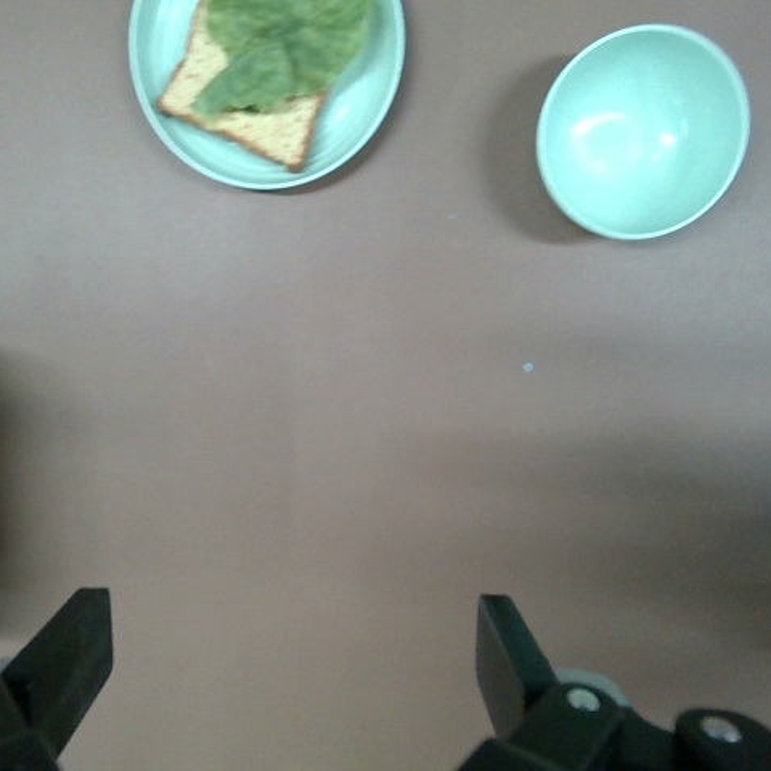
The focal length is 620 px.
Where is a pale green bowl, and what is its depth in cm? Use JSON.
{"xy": [641, 130], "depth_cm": 45.0}
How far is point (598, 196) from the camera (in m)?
0.455
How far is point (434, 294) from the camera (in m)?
0.491
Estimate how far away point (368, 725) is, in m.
0.565
